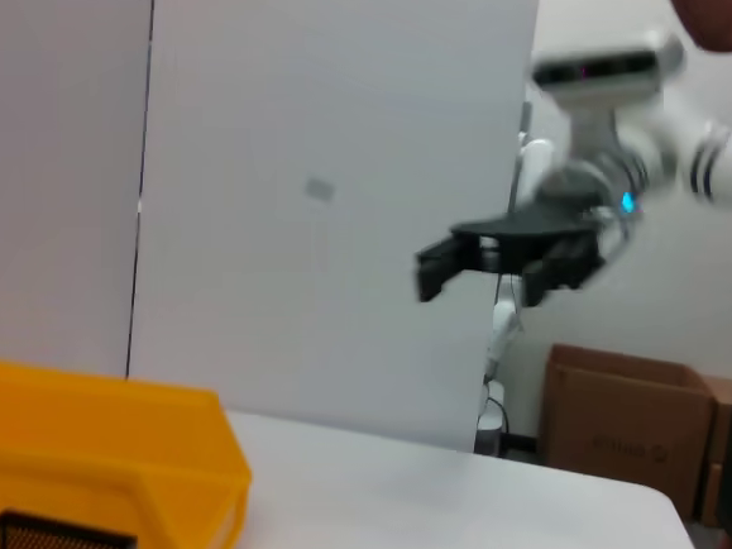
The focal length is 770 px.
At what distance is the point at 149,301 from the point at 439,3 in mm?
453

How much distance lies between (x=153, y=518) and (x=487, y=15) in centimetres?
58.4

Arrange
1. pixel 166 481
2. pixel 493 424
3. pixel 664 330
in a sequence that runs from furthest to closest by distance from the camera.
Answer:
pixel 664 330
pixel 493 424
pixel 166 481

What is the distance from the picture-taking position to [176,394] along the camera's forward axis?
1.819 ft

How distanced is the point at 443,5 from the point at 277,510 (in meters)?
0.514

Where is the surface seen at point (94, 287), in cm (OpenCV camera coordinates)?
(-27.9, 1.4, 79.8)

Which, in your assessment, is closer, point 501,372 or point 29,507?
point 29,507

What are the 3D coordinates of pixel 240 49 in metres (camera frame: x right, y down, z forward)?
(-0.133, -0.239, 0.824)

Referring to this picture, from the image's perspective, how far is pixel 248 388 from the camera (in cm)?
87.8

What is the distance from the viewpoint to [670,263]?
2.822 meters

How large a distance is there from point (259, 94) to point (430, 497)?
45.0 cm

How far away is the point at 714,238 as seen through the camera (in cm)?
278.8

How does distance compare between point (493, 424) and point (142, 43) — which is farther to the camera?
point (493, 424)

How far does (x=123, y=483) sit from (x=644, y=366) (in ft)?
8.647

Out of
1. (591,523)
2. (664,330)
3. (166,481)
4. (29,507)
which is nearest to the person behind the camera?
(29,507)

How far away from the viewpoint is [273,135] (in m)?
0.832

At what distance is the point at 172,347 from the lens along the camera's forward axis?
88.5 centimetres

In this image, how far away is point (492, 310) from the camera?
0.827 m

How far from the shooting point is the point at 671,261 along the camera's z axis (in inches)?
110.98

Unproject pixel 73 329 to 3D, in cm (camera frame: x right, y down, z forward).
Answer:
(-28.9, 5.5, 77.0)

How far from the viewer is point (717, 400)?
2501 mm

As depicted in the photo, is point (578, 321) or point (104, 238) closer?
point (104, 238)

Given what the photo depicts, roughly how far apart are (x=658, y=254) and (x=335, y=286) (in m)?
2.262
